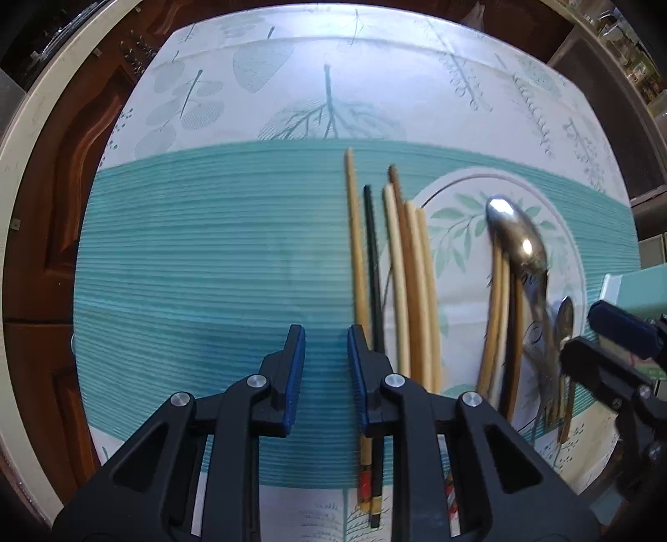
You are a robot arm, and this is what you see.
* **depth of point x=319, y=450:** 119 mm.
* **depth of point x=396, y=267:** 134 mm.
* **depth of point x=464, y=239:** 140 mm.
